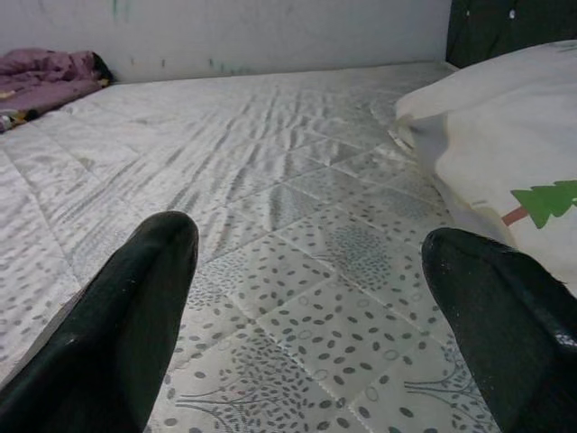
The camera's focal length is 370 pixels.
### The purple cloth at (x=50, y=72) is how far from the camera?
about 52.8 in

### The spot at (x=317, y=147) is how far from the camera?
about 26.2 in

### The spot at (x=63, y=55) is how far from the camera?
about 52.3 in

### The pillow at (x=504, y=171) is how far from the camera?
about 11.6 in

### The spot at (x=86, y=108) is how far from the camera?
about 43.5 in

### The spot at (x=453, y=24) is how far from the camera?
about 46.1 in

